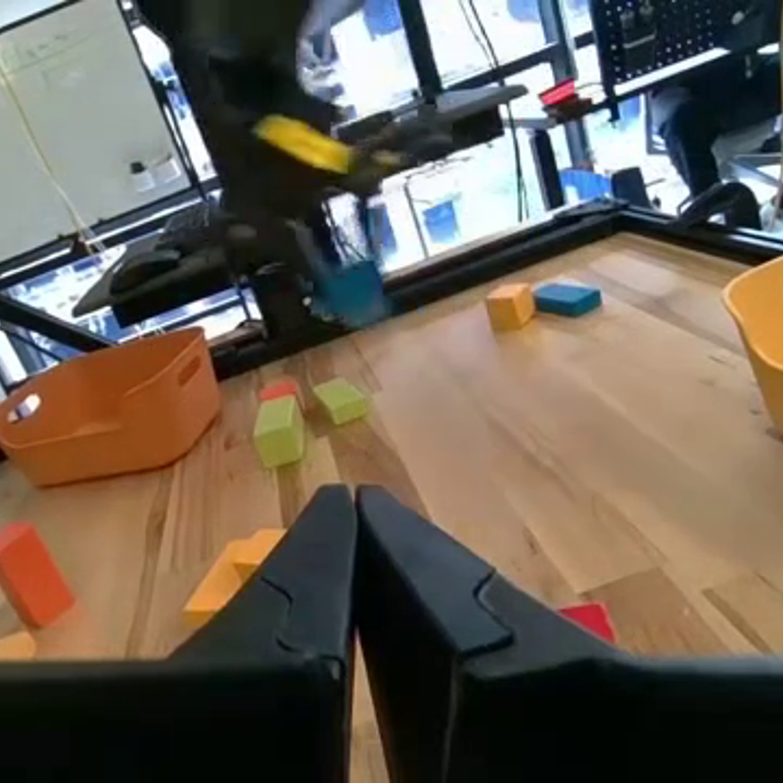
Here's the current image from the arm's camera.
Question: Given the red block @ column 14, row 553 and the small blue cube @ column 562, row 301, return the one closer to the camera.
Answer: The red block.

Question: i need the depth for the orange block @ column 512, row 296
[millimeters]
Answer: 608mm.

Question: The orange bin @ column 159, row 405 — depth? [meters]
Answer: 0.595m.

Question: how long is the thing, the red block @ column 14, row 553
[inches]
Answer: 2.6in.

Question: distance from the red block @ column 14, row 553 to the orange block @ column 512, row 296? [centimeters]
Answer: 43.8cm.

